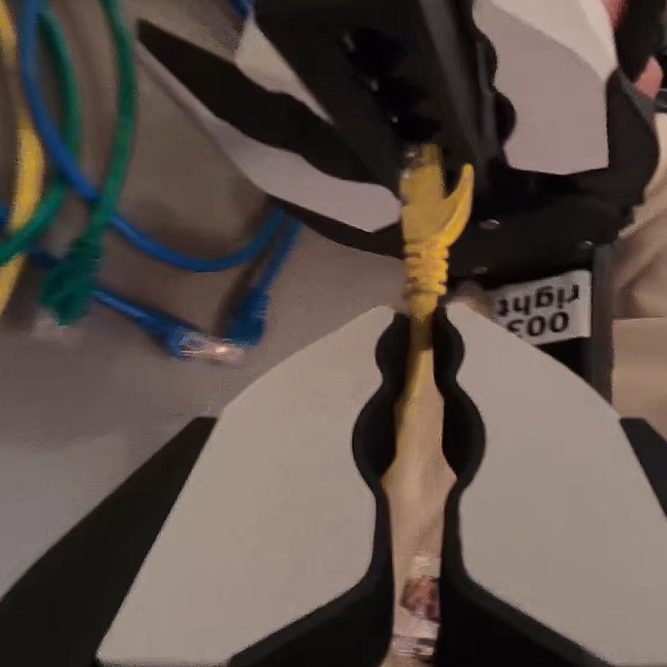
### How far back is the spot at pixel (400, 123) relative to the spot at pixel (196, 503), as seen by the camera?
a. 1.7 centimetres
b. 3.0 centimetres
b

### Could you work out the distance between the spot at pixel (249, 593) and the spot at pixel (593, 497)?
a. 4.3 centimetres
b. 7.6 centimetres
a

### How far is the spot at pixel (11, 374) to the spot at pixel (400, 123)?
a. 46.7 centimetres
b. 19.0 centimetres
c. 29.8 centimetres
b

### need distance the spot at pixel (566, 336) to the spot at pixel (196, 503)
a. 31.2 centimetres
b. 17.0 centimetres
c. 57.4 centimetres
b

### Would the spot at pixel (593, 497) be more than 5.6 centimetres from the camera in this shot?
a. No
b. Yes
b

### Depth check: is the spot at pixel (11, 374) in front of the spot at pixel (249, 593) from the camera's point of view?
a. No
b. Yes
a

